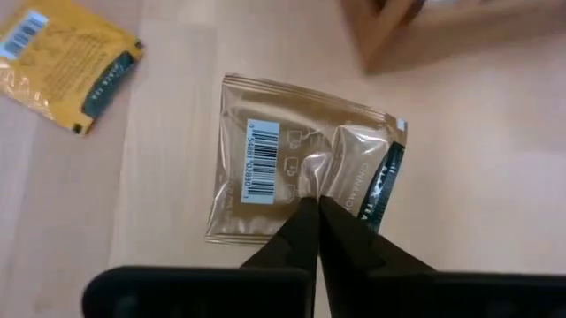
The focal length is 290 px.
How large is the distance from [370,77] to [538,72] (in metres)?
0.12

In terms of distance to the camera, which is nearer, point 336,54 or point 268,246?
point 268,246

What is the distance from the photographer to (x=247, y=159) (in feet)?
0.36

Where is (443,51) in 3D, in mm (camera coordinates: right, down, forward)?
(102, -71, 184)

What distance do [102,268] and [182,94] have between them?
0.10m

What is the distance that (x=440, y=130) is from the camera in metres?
0.17

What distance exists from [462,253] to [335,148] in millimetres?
110

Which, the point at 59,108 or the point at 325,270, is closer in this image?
the point at 325,270

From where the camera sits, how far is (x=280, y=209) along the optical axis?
11.0 cm

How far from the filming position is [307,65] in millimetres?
173

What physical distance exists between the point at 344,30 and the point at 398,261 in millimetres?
159

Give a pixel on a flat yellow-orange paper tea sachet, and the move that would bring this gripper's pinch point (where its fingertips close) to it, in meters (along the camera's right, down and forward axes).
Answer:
(61, 65), offset (-0.132, -0.071, 0.044)

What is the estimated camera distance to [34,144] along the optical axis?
0.15 m

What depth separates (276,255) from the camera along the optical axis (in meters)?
0.06

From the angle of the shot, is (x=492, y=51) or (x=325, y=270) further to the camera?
(x=492, y=51)

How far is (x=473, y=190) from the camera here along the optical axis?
169 mm

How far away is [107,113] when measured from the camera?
157 mm

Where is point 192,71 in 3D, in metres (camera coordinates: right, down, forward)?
(-0.054, -0.052, 0.165)
